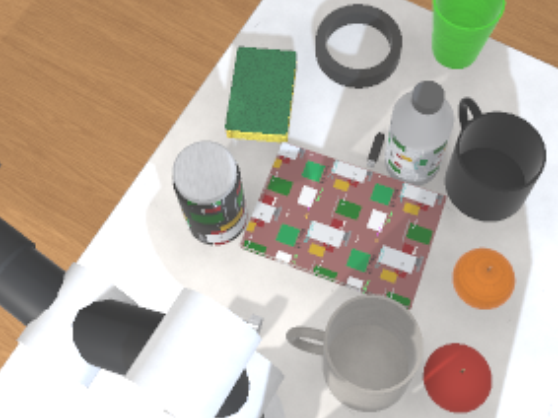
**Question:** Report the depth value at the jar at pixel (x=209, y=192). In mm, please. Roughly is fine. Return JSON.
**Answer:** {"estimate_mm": 824}

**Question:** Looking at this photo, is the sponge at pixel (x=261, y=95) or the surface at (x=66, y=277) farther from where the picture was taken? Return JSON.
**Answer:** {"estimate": "sponge at pixel (x=261, y=95)"}

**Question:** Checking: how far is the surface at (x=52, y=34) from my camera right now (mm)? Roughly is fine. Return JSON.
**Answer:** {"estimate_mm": 2147}

